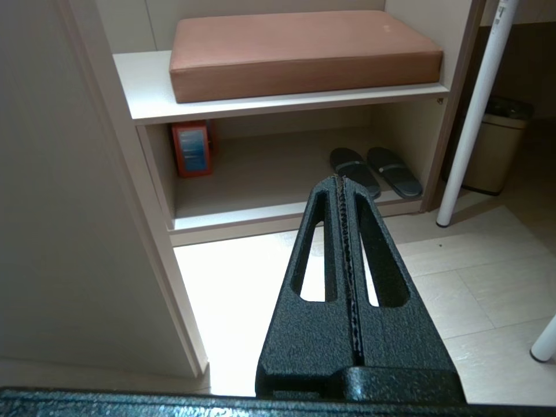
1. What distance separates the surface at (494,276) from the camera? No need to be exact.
That's 103 cm.
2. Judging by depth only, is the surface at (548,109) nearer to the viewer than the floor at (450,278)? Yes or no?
no
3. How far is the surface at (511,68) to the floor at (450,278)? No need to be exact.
Roughly 114 cm in a straight line.
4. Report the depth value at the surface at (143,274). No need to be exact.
Close to 62 cm.
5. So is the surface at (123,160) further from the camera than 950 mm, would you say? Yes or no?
no
